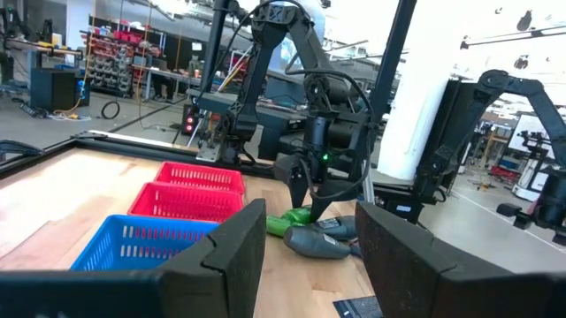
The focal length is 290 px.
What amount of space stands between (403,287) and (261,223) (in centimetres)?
4.3

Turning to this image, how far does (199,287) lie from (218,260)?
0.017 m

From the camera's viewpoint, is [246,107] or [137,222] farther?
[246,107]

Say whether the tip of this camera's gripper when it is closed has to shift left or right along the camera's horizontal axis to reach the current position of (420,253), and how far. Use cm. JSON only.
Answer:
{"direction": "right", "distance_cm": 2.1}

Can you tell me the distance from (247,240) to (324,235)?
368 mm

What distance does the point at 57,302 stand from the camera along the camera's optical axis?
0.117 ft

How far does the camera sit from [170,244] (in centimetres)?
31.4

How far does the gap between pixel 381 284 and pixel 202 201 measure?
34.3 cm

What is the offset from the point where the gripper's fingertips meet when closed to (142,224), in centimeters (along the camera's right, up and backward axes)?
(-16.4, -4.9, -19.8)

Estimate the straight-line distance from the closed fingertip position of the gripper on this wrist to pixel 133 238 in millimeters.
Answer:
272

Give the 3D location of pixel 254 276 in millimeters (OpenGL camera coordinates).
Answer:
(-9, -35, -86)

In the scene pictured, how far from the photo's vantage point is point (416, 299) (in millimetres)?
66

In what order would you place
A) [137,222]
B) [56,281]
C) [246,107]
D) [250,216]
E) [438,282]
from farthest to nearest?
[246,107] > [137,222] > [250,216] > [438,282] > [56,281]

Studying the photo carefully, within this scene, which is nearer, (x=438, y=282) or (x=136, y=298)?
(x=136, y=298)

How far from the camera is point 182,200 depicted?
0.393 meters

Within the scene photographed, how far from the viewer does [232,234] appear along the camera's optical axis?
74mm

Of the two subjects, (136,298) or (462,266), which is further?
(462,266)

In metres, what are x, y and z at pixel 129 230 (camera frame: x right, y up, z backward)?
(-0.169, -0.075, -0.308)

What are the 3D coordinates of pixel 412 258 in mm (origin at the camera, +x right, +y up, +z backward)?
(30, -23, -68)

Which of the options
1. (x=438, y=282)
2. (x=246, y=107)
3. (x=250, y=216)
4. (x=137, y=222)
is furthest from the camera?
(x=246, y=107)

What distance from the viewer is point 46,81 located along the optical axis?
2831 mm

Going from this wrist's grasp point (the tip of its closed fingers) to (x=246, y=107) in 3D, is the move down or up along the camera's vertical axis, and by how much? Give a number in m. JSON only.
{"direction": "up", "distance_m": 0.137}

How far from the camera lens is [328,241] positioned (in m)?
0.414

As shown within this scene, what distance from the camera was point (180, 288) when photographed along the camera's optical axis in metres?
0.038

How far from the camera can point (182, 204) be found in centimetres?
39.3

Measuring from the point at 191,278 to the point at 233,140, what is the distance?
64.2cm

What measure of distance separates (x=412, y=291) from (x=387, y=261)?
1.1cm
